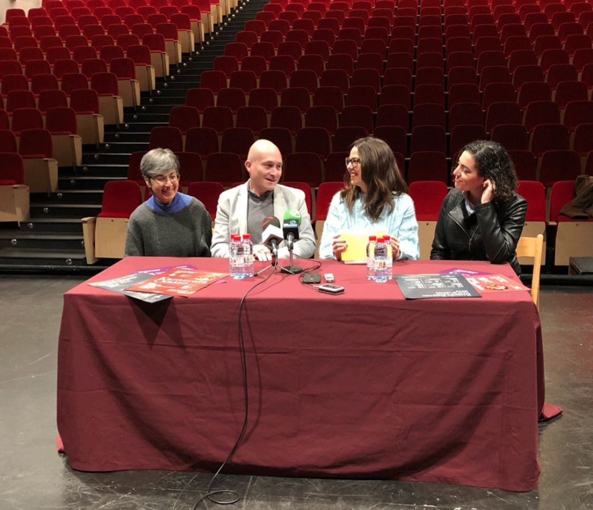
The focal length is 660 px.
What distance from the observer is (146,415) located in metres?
2.23

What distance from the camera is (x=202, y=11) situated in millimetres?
9742

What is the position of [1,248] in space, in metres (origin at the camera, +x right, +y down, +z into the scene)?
(-2.52, -0.06, 5.67)

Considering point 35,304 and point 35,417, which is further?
point 35,304

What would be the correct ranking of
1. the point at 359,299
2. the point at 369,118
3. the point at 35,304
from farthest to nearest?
the point at 369,118
the point at 35,304
the point at 359,299

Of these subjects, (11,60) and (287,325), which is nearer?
(287,325)

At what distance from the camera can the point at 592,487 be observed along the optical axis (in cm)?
216

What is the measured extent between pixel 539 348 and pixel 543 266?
304 cm

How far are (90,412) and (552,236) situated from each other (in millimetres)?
3963

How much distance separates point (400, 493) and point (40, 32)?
29.7 feet

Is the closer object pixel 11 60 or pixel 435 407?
pixel 435 407

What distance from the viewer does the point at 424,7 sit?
954 cm

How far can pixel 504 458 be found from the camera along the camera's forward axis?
6.88 ft

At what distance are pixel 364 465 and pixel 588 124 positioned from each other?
458 centimetres

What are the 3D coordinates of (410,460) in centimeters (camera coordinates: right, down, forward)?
(37, 67, 216)

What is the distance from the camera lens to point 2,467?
7.73 feet

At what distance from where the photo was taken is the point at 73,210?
19.8ft

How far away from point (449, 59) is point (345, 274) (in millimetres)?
5954

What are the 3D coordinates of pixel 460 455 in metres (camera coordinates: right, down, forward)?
(0.53, 0.65, 2.14)

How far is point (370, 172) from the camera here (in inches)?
102

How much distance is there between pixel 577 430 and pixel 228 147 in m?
4.20

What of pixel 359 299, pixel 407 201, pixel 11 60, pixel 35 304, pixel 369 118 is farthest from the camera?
pixel 11 60

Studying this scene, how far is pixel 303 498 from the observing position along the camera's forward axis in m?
2.12
